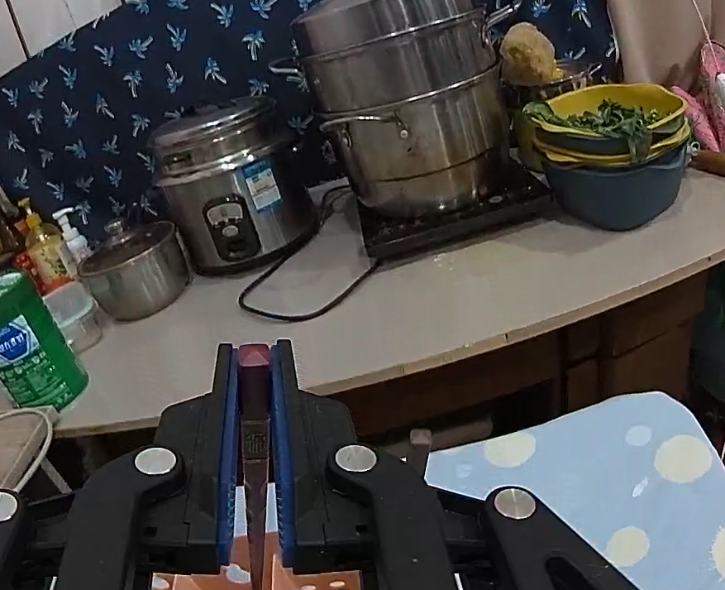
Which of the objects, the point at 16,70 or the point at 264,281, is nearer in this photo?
the point at 264,281

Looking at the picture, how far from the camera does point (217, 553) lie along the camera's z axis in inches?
2.46

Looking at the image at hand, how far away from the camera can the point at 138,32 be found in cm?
85.2

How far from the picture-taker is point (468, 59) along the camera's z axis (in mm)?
613

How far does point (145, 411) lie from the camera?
0.574 metres

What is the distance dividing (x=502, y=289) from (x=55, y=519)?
1.917ft

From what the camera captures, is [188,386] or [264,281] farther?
[264,281]

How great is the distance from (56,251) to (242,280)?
41.6cm

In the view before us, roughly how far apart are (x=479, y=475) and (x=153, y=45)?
0.940 metres

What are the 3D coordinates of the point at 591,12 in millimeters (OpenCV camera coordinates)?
(464, -503, 798)

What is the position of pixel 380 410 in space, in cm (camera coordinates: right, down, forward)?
(2.9, 16.0, 70.1)

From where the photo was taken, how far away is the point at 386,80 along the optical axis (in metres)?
0.610

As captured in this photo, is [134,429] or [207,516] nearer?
[207,516]

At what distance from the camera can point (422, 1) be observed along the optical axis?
0.560 m

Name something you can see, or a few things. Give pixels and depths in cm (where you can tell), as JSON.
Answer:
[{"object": "dark brown chopstick", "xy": [254, 498]}, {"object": "blue polka-dot cloth", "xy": [626, 473], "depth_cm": 37.1}]

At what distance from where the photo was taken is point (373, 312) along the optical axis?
25.24 inches

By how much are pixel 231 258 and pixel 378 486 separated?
76.5 centimetres

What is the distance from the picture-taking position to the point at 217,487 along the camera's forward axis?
0.072m
